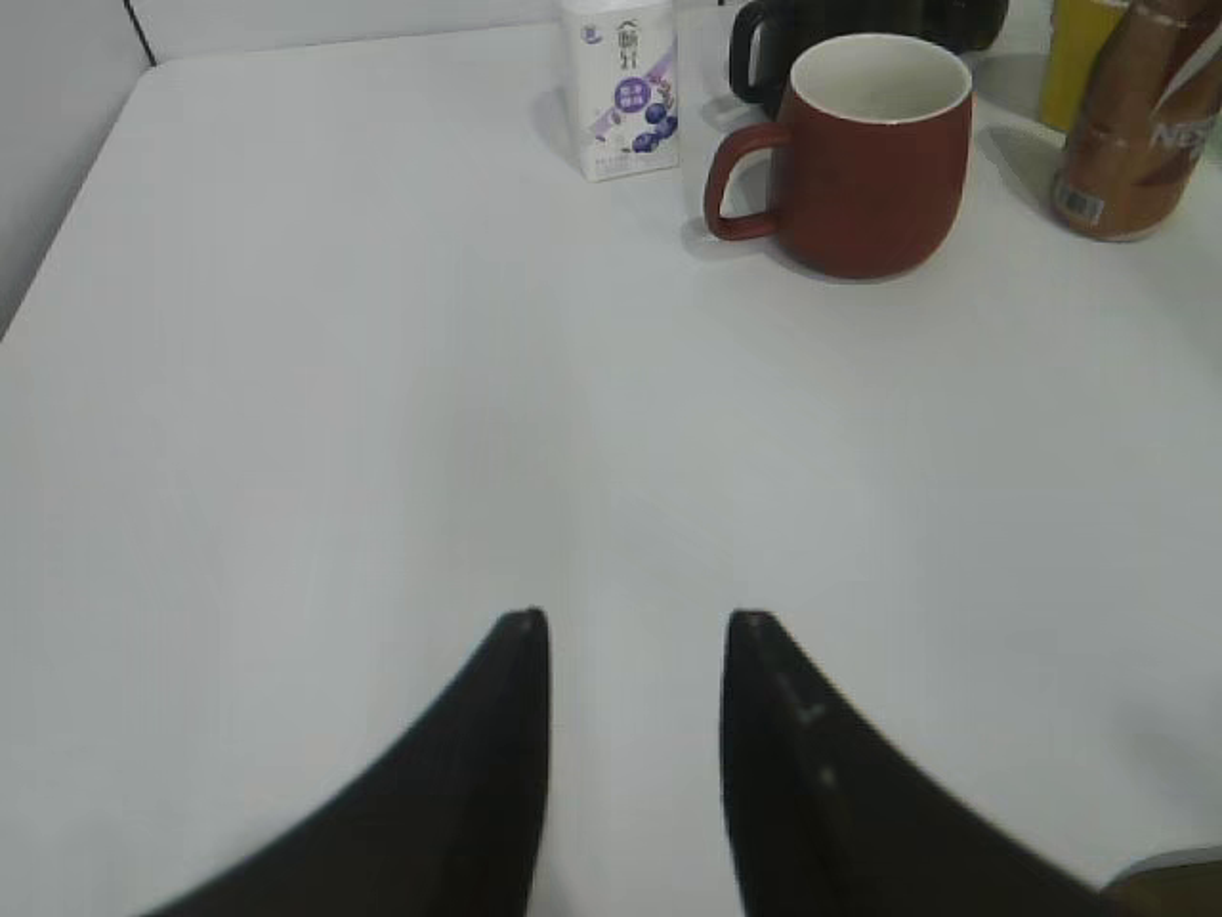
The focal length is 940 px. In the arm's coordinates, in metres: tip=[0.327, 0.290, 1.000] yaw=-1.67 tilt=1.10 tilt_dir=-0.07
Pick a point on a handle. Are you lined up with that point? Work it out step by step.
Handle: pixel (753, 138)
Spot straight below the gripper: below the picture
Gap right in the picture ≈ 0.051 m
Gap up in the picture ≈ 0.321 m
Picture right, in the arm's axes = (cos(yaw), sin(yaw)) = (cos(-1.67), sin(-1.67)) = (-0.099, -0.995)
Picture up, in the arm's axes = (-sin(yaw), cos(yaw)) = (0.995, -0.099)
Move = gap right * picture right + gap up * picture up = 0.051 * (-0.099, -0.995) + 0.321 * (0.995, -0.099) = (0.314, -0.083) m
Target = tip + move = (0.327, 0.290) + (0.314, -0.083) = (0.641, 0.207) m
Length of the move = sqrt(0.314^2 + (-0.083)^2) = 0.325 m
Lined up (within 0.02 m)? 0.325 >= 0.02, so no
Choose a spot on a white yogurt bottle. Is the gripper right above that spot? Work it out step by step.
White yogurt bottle: pixel (621, 42)
Spot straight below the gripper: below the picture
Gap right in the picture ≈ -0.007 m
Gap up in the picture ≈ 0.396 m
Picture right, in the arm's axes = (cos(yaw), sin(yaw)) = (cos(-1.67), sin(-1.67)) = (-0.099, -0.995)
Picture up, in the arm's axes = (-sin(yaw), cos(yaw)) = (0.995, -0.099)
Move = gap right * picture right + gap up * picture up = -0.007 * (-0.099, -0.995) + 0.396 * (0.995, -0.099) = (0.395, -0.032) m
Target = tip + move = (0.327, 0.290) + (0.395, -0.032) = (0.722, 0.258) m
Length of the move = sqrt(0.395^2 + (-0.032)^2) = 0.396 m
Lined up (within 0.02 m)? 0.396 >= 0.02, so no
